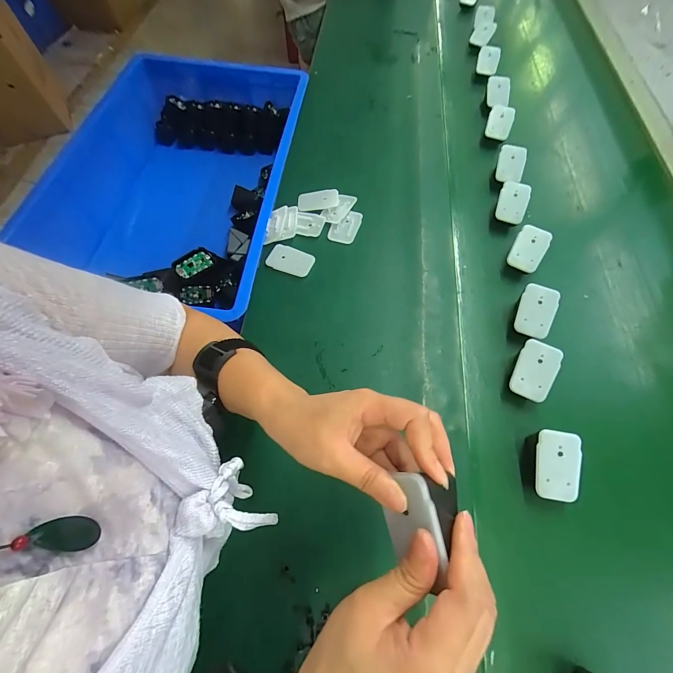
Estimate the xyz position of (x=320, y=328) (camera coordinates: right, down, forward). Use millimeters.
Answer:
(-22, -11, 433)

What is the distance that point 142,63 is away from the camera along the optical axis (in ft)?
2.139

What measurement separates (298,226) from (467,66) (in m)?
0.544

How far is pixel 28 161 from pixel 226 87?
4.202ft

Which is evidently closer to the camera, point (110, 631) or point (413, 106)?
point (110, 631)

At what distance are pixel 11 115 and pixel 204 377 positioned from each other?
180.4cm

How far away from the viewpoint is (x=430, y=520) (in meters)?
0.190

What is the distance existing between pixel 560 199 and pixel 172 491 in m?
0.676

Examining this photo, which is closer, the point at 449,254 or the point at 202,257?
the point at 449,254

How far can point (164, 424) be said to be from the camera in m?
0.230

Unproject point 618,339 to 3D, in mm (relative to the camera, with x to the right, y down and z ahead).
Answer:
(378, 4, 428)

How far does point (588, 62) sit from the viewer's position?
1088mm

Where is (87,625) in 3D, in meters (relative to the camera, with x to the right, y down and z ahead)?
(-0.124, 0.144, 0.159)

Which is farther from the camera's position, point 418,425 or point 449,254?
point 449,254

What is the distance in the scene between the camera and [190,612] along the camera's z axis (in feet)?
0.684

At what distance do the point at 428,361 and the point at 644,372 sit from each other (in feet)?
0.929

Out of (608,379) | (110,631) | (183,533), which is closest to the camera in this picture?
(110,631)

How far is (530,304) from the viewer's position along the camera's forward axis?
0.414 metres

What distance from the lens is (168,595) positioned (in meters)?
0.187

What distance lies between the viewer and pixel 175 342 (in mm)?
309

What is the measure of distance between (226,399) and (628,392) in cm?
49.4

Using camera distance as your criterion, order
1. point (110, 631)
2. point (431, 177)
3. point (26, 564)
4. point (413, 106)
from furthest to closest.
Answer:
point (413, 106) > point (431, 177) > point (110, 631) > point (26, 564)

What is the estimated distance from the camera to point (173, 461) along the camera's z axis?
8.28 inches
